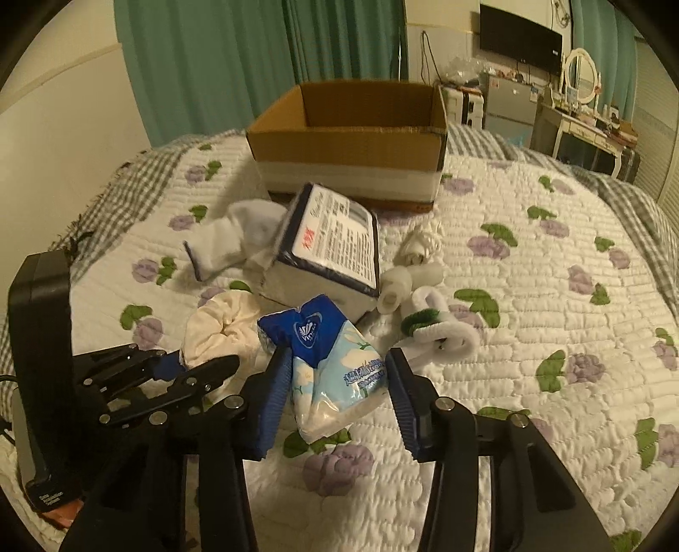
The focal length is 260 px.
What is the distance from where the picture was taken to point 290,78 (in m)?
1.571

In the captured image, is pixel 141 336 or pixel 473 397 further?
pixel 141 336

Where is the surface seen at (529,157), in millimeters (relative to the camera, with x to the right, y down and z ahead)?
(374, -250, 365)

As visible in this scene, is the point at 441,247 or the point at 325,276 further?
the point at 441,247

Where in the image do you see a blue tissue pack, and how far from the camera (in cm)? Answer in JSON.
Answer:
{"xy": [332, 360], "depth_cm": 10.8}

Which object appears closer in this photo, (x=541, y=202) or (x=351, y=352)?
(x=351, y=352)

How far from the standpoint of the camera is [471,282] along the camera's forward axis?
0.225 m

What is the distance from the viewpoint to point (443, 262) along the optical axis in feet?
0.822

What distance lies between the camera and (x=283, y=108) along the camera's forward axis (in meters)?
0.306

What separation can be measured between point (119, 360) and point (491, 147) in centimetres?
58.7

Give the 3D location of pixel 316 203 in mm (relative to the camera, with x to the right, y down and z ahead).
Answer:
(-19, -70, 216)

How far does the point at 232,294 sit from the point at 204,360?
0.216ft

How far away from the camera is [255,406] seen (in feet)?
0.233

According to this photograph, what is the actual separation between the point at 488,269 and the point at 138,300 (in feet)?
1.296

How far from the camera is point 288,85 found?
1590 millimetres

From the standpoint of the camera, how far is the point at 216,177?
37.5cm

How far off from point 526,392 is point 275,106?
41.8 cm

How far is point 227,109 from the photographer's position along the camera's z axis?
3.522 ft
